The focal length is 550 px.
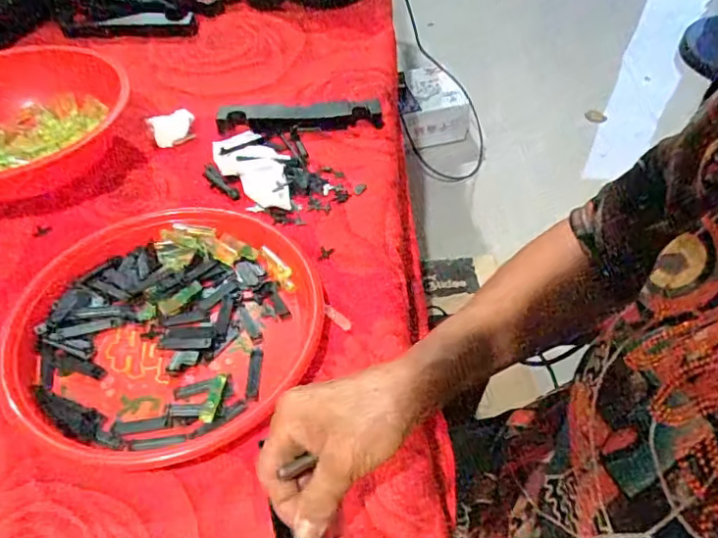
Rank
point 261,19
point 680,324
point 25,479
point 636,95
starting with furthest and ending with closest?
1. point 636,95
2. point 261,19
3. point 25,479
4. point 680,324

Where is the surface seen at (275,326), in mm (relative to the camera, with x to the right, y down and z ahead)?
(-73, 50, 481)

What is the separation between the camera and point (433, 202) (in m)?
1.388

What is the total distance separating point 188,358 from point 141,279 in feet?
0.331

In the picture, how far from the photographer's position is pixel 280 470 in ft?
1.038

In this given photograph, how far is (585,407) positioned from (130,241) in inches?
16.90

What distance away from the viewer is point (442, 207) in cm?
139.2

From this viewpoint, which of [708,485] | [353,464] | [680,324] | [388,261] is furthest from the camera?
[388,261]

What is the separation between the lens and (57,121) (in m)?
0.660

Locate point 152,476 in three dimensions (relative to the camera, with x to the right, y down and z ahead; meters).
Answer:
(-0.147, 0.148, 0.393)

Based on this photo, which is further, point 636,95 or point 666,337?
point 636,95

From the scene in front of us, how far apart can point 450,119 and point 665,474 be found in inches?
50.65

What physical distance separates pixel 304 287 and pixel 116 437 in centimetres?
19.3

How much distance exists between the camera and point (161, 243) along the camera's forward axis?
20.88 inches

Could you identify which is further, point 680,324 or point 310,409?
point 310,409

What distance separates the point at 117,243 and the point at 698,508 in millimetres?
493

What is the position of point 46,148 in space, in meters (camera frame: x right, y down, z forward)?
(-0.356, -0.137, 0.630)

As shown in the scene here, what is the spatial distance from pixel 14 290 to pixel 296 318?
0.916 ft

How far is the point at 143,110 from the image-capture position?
26.56 inches

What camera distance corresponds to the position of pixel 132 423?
16.54 inches

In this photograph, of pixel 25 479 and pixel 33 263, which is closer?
pixel 25 479

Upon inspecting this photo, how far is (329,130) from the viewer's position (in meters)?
0.670

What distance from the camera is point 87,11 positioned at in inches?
33.49
